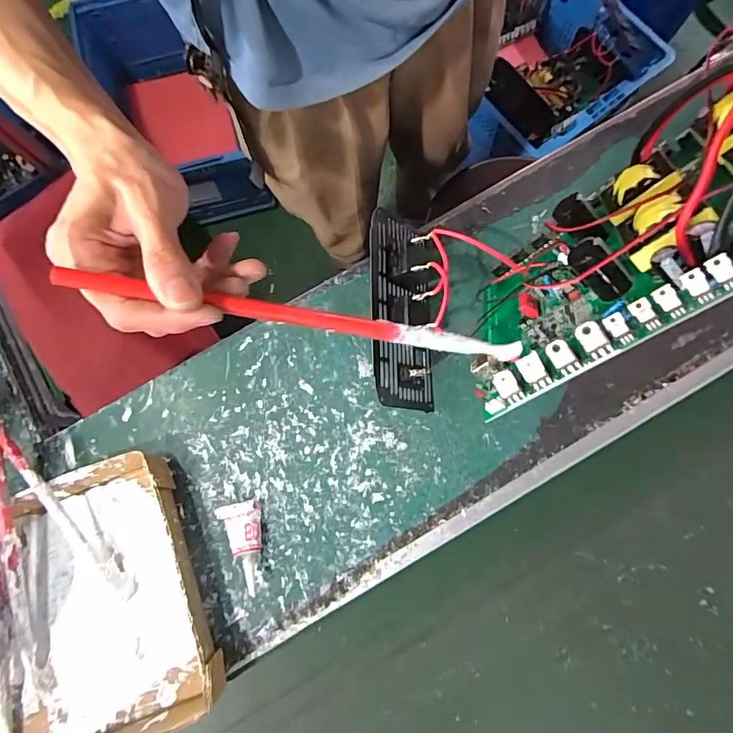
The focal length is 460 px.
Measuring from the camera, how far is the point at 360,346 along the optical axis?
0.473 metres

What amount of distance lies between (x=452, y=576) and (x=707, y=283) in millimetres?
325

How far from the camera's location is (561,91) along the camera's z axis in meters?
1.039

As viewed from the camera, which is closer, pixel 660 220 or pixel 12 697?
pixel 660 220

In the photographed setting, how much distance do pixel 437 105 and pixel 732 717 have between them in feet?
2.229

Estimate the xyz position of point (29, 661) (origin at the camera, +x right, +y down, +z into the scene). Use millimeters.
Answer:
(-299, 262, 407)

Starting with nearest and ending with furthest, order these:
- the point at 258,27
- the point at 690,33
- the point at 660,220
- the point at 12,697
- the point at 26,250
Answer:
the point at 660,220, the point at 258,27, the point at 12,697, the point at 26,250, the point at 690,33

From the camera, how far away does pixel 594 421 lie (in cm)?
44.8

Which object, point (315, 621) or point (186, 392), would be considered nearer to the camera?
point (315, 621)

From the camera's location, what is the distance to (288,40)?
0.381 meters

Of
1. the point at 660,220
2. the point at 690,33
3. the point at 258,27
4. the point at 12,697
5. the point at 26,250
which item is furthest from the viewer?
the point at 690,33

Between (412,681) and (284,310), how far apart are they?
0.368 meters

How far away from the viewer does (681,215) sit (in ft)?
0.853

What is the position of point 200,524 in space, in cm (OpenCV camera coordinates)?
(-16.0, 15.2, 44.2)

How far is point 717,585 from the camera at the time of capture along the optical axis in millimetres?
420

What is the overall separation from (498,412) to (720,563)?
0.283 m

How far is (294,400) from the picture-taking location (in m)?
0.465

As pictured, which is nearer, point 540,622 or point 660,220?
point 660,220

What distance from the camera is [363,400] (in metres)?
0.462

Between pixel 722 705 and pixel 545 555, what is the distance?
7.47 inches

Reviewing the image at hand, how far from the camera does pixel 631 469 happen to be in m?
0.446

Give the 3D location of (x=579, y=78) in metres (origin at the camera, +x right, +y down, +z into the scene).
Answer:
(0.503, -0.679, 1.080)

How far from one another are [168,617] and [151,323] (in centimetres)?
32.3
